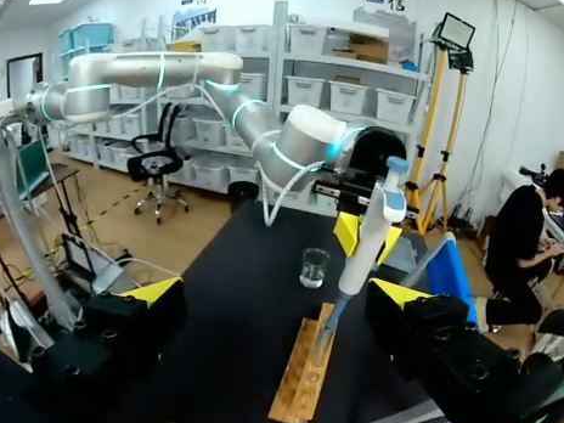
[request] The rack at (303, 374) is how far from the camera? A rough figure will do.
[reply] 0.3 m
[request] Need the closer of point (99, 57) and point (280, 108) to the camera.
[reply] point (99, 57)
[request] Tell me the distance from the viewpoint to point (226, 349). A rough figure will do.
[reply] 0.5 m
[request] Straight-line distance, point (139, 137) to the rack at (303, 374)? A rough figure will do.
[reply] 2.3 m
